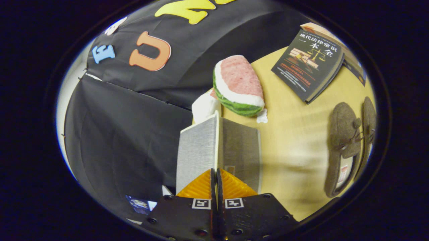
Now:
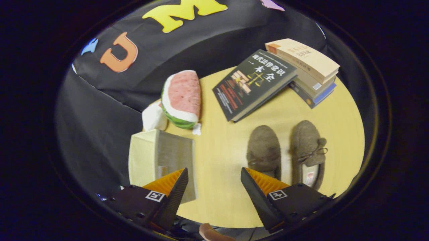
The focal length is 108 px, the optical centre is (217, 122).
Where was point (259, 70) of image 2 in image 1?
[315, 47]
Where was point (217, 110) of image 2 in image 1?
[282, 92]
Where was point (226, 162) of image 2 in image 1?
[303, 153]
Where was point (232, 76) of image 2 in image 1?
[291, 54]
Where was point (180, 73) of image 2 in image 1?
[228, 58]
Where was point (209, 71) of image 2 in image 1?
[256, 56]
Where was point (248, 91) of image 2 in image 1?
[315, 66]
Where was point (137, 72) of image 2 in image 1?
[176, 66]
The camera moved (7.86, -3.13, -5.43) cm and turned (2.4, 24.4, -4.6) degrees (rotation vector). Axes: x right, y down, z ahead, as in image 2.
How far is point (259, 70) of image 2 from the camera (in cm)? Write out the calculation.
Same point in image 1: (315, 47)
Lens distortion: too large to triangulate
Estimated depth ≈ 26.9 cm
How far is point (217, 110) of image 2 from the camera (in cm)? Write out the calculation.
Same point in image 1: (282, 92)
Lens distortion: too large to triangulate
Estimated depth ≈ 40.3 cm
